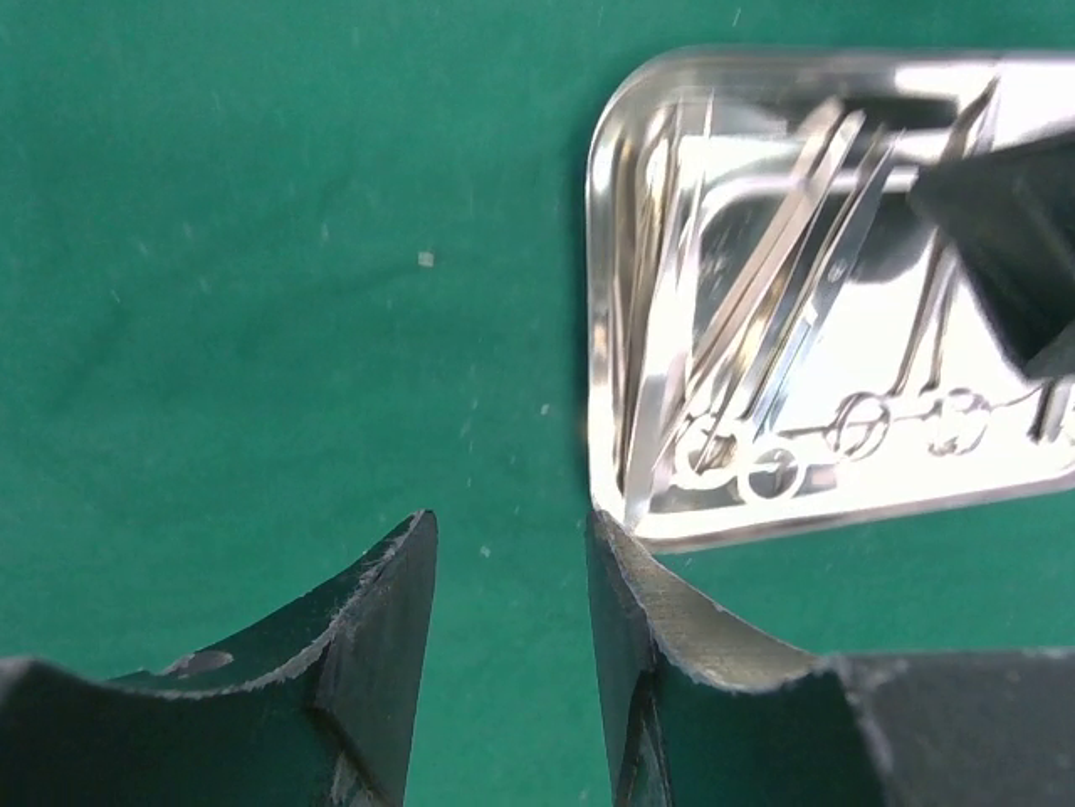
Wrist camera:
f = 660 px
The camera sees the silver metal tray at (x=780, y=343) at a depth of 233 millimeters.
